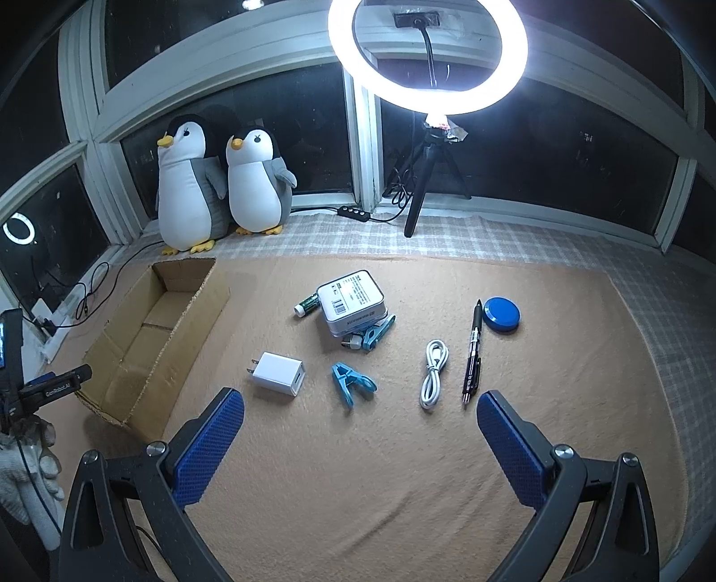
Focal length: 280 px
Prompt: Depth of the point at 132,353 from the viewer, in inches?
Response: 12.7 inches.

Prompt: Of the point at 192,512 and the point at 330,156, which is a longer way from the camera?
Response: The point at 330,156.

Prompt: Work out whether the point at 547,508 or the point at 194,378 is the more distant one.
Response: The point at 194,378.

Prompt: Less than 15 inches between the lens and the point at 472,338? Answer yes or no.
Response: Yes.

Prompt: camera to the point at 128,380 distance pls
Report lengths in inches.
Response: 11.2 inches.

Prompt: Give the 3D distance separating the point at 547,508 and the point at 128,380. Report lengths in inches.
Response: 17.9 inches.

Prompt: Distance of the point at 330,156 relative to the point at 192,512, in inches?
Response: 24.8 inches.

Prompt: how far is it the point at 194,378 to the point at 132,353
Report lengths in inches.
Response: 6.1 inches.

